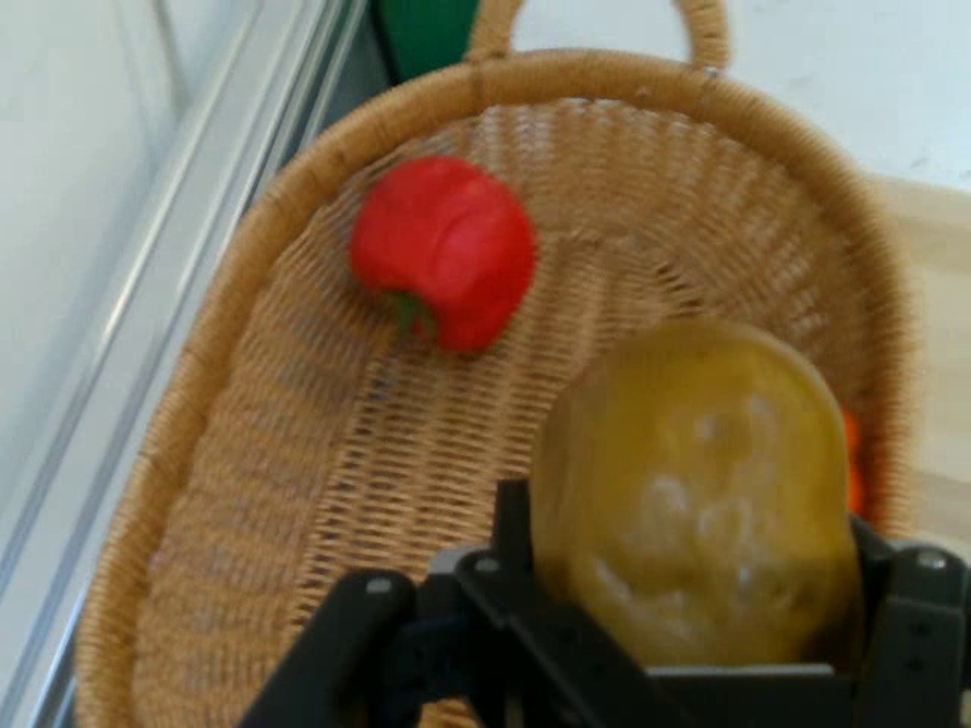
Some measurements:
### With x counting up from the image's left edge, would assigning the red pepper seen at column 443, row 234's x to the yellow-brown potato by mistake give an x that is too small or too large?
too small

### Suppose the yellow-brown potato and the red pepper seen at column 443, row 234 trade spots. Would the yellow-brown potato then be the one farther left in the image?
yes

### Working up from the photo's lower edge, would the red pepper seen at column 443, row 234 be met later than the yellow-brown potato?
yes

